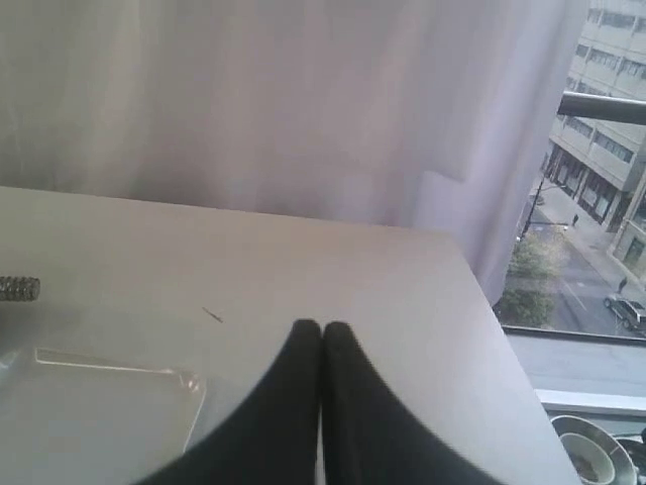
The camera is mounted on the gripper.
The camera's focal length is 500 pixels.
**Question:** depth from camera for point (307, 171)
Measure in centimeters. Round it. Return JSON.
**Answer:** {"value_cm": 81}

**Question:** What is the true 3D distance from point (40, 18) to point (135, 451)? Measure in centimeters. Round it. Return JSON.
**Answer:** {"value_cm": 61}

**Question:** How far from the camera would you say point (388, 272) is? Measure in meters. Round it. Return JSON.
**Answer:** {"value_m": 0.68}

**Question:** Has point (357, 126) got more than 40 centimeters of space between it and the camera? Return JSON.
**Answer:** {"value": true}

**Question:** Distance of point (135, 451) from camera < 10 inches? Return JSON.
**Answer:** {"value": false}

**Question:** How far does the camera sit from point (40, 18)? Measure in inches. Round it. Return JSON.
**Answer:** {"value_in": 28}

